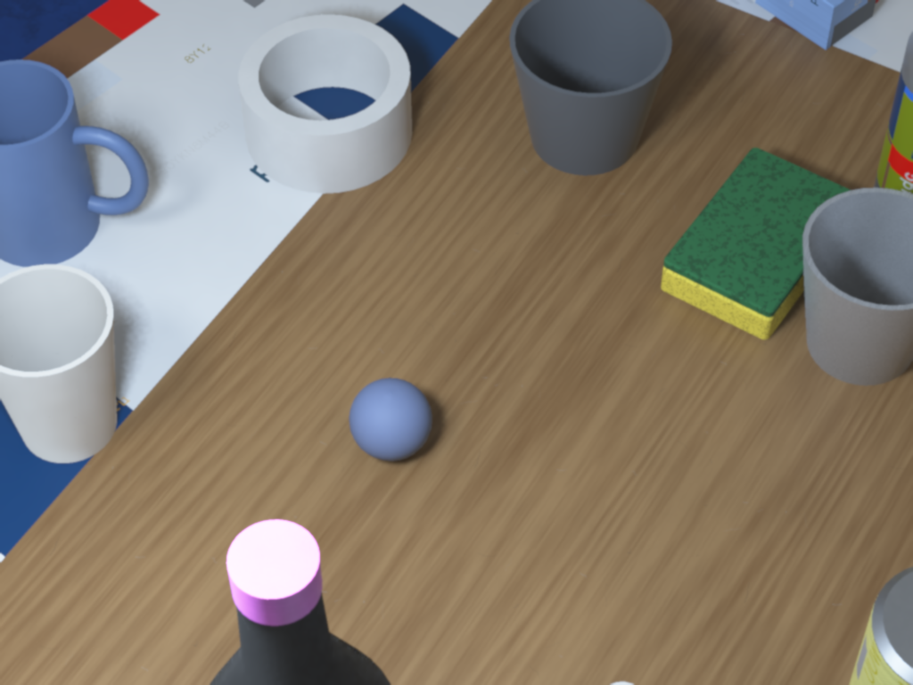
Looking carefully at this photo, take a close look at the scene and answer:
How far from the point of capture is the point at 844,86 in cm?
120.5

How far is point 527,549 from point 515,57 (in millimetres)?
285

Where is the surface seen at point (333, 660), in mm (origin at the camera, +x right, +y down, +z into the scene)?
(-43, 111, 697)

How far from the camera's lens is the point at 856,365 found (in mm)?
1048

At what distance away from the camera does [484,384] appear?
3.501ft

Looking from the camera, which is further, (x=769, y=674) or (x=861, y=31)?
(x=861, y=31)

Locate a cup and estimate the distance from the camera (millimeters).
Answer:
[589,64], 1180 millimeters

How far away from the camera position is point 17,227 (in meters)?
1.095

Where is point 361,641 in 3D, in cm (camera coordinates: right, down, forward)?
(-4.6, 14.6, 97.1)

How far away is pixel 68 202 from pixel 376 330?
0.184m

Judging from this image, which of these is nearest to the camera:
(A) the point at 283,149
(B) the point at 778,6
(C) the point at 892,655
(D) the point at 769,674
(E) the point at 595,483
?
(C) the point at 892,655

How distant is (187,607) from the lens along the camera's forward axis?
3.226 feet

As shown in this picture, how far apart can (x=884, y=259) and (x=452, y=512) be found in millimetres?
273

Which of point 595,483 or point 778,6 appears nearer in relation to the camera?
point 595,483

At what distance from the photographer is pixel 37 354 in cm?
104.1

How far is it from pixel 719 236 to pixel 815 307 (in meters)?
0.086

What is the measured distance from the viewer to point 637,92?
1.100m

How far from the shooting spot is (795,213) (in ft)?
3.630
